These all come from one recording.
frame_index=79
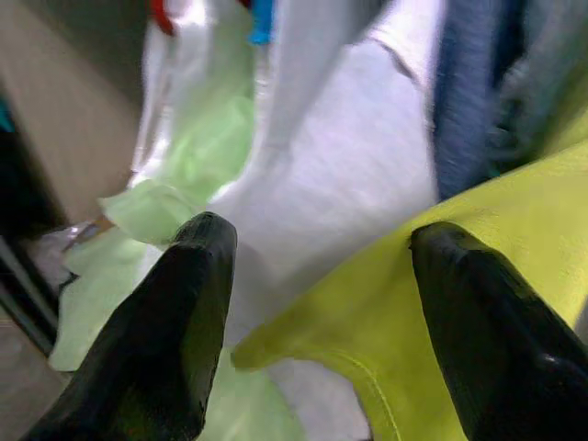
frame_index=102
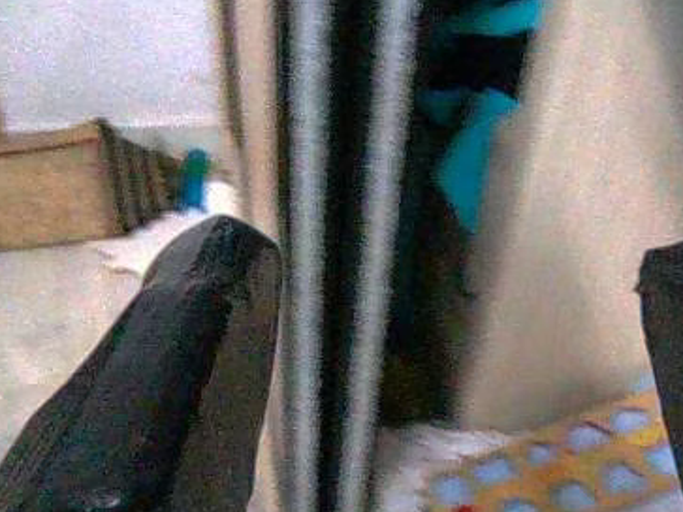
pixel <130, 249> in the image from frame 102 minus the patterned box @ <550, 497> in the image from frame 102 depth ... 0.710m
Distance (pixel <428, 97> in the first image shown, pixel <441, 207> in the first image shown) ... 0.030m
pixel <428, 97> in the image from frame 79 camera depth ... 0.102m
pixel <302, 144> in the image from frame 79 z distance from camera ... 0.108m
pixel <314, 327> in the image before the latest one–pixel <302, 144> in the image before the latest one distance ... 0.056m
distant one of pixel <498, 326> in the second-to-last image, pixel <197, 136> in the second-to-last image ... pixel <197, 136> in the second-to-last image
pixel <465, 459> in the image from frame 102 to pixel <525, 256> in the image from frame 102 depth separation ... 0.084m
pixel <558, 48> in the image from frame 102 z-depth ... 0.411m
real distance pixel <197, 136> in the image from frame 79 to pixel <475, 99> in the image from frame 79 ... 0.150m
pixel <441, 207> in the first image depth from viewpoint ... 0.105m
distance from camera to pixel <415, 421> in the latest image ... 0.619m
